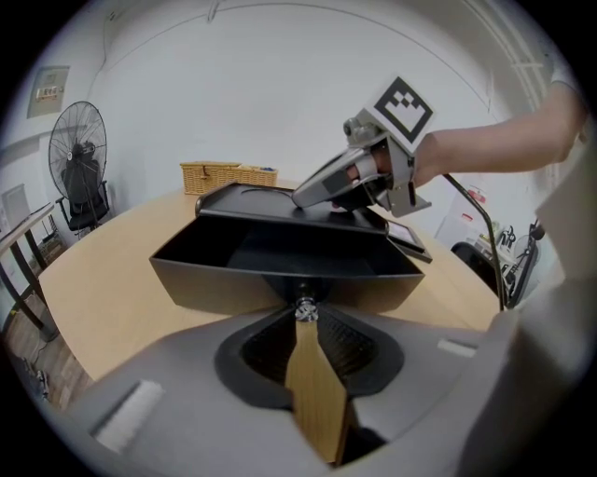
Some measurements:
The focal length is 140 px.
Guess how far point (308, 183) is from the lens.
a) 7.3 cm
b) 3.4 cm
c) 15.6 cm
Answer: c) 15.6 cm
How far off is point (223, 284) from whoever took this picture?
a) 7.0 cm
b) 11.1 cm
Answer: b) 11.1 cm
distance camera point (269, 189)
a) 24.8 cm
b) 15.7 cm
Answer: a) 24.8 cm
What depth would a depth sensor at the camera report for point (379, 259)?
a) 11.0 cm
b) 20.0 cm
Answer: b) 20.0 cm
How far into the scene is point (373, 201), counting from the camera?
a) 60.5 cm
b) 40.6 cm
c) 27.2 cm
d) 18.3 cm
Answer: d) 18.3 cm
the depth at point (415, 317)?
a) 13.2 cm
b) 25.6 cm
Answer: a) 13.2 cm
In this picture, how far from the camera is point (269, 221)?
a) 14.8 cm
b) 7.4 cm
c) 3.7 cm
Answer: a) 14.8 cm
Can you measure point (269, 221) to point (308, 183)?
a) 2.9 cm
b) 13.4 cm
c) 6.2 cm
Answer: c) 6.2 cm
